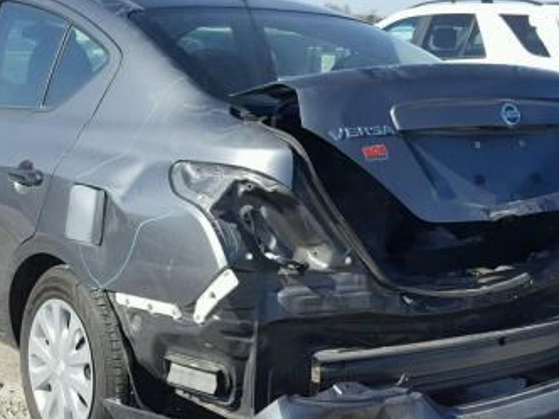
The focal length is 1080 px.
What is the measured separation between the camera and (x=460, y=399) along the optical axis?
11.2 ft

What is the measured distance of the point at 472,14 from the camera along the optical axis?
11924 millimetres

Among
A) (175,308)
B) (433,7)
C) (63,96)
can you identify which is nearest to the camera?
(175,308)

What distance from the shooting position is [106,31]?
382 centimetres

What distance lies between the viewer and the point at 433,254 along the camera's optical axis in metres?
3.49

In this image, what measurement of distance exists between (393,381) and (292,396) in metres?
0.33

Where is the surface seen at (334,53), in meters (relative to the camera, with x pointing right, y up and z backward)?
(0.21, 0.61, -4.23)

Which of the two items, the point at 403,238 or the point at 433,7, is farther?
the point at 433,7

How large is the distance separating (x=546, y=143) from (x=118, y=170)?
1.39 metres

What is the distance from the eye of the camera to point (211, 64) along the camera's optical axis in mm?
3703

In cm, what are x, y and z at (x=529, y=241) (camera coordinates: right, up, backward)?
(86, -11, -372)

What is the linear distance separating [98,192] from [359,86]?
0.91 m

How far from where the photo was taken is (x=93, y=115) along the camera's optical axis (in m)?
3.71

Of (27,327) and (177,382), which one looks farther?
(27,327)

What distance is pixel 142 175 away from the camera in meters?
3.33

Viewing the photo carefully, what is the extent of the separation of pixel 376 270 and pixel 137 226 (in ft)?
2.41

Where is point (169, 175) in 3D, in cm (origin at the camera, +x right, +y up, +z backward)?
(-33, 10, -324)

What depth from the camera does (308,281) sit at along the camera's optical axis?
3053 mm

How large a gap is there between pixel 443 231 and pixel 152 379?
3.48 feet

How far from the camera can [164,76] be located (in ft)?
11.6

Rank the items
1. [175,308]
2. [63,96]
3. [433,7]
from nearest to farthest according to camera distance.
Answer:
[175,308]
[63,96]
[433,7]

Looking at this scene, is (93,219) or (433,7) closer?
(93,219)

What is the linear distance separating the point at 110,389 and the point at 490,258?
1.33 m
